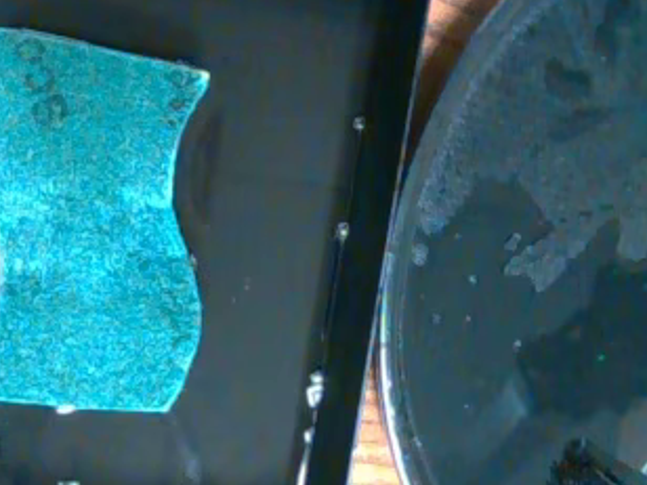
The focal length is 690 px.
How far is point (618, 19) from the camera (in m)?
0.284
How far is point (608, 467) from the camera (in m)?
0.083
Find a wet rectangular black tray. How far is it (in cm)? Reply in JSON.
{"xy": [393, 171], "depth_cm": 25.1}
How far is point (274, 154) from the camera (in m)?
0.254
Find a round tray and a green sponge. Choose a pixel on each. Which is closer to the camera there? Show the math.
Round tray: at (551, 276), depth ≈ 29.0 cm
Green sponge: at (85, 223), depth ≈ 23.7 cm
Depths: 23.7 < 29.0
Closer: green sponge
